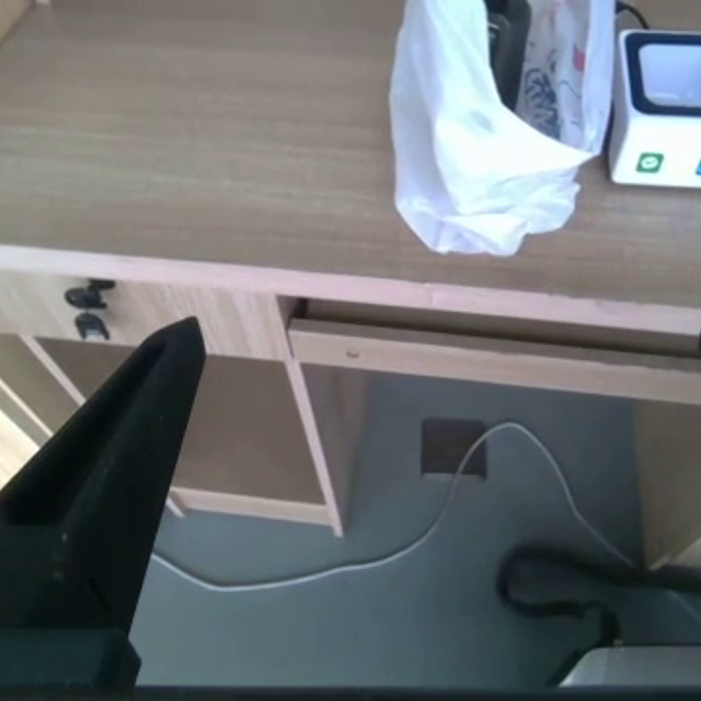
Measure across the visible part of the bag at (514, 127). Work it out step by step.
Actual size ~ 15.1 cm
Opposite edges: (392, 127), (604, 127)
Size in the image = 604 - 392 = 212 px
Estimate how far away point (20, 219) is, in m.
0.484
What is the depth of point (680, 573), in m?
1.022
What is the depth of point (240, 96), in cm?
56.7
